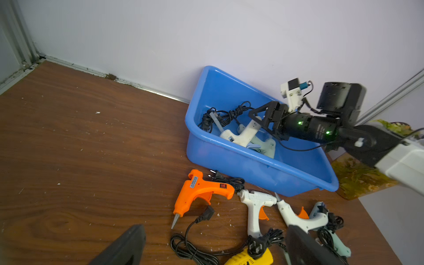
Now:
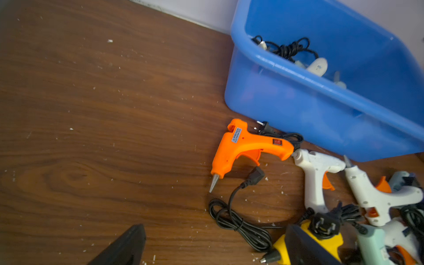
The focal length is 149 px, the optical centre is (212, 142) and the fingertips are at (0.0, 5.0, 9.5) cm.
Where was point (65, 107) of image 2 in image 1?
[55, 166]
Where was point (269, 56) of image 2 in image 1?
[209, 136]
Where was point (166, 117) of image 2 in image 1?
[139, 170]
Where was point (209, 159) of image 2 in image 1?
[172, 202]
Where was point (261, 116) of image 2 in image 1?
[213, 167]
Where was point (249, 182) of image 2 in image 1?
[201, 218]
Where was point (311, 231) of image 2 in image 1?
[248, 253]
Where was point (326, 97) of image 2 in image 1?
[251, 158]
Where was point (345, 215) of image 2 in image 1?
[272, 238]
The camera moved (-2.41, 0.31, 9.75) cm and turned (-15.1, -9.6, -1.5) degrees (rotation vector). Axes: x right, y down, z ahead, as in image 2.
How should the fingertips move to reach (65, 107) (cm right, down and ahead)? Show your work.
Same point in image 1: (55, 166)
Lens distortion: small
Without the rotation = (55, 166) rotated by (15.1, 9.6, 1.5) degrees = (100, 123)
Shift in x = 100 - 65 = 35 px
Pixels from centre = 100 - 212 = -112 px
Depth = (focal length · move right - pixels from centre · move ahead) / shift = (149 · (-2.41) - (-112) · 9.75) / 35 = (-359.09 - (-1092)) / 35 = 732.91 / 35 = 20.9 cm
Right of the camera ≈ -20.7 cm
Down from the camera ≈ -4.6 cm
Offset = (right, down, depth) - fingertips = (-20.7, -4.6, 20.9) - (0.0, 5.0, 9.5) = (-20.7, -9.6, 11.4) cm
Between the fingers? no
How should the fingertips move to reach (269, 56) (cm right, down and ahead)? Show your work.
Same point in image 1: (209, 136)
Lens distortion: small, but non-square pixels can throw off triangulation
Depth ≈ 16.6 cm
Right of the camera ≈ 6.4 cm
Down from the camera ≈ -9.0 cm
Offset = (right, down, depth) - fingertips = (6.4, -9.0, 16.6) - (0.0, 5.0, 9.5) = (6.4, -14.0, 7.1) cm
Between the fingers? no
